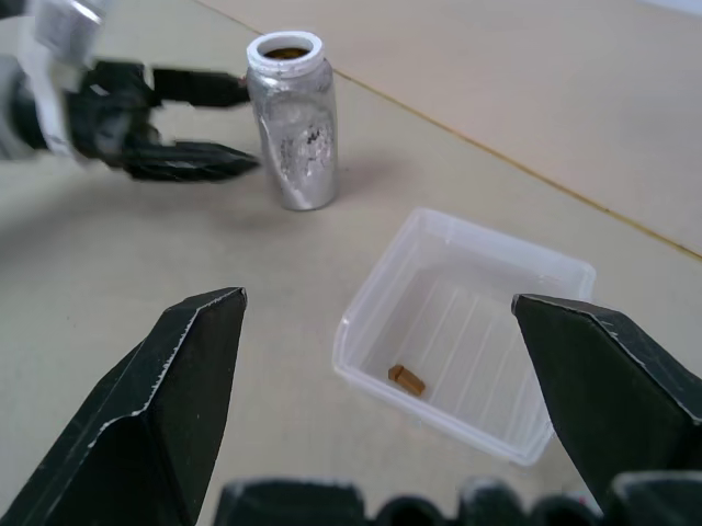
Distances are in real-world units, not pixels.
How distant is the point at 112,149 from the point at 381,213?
18.1 centimetres

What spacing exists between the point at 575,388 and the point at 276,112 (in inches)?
9.80

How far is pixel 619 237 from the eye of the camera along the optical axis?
298 mm

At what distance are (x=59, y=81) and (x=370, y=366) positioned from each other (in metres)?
0.247

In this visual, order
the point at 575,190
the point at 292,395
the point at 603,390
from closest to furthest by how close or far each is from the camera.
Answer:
the point at 603,390 < the point at 292,395 < the point at 575,190

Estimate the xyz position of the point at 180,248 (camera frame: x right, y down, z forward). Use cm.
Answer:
(-11.5, -1.1, 30.2)

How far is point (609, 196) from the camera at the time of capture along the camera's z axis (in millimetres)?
321

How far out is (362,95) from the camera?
42.2 centimetres

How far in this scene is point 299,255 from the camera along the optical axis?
0.296 meters

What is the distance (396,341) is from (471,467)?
76 mm

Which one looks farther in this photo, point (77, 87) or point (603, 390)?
point (77, 87)

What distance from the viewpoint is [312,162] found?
0.309 meters

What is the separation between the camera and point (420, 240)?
28.4 centimetres

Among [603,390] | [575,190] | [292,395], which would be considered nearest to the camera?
[603,390]

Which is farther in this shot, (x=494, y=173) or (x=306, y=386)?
(x=494, y=173)

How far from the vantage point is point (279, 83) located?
0.267 m

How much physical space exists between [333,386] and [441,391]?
0.188 feet

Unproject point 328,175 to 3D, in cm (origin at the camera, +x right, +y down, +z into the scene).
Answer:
(-1.3, -6.4, 32.1)

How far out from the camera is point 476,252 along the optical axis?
274 millimetres

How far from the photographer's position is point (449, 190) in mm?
333

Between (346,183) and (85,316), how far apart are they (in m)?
0.203

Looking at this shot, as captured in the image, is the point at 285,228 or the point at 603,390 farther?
the point at 285,228

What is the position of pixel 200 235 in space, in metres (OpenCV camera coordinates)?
(-0.104, -0.020, 0.310)
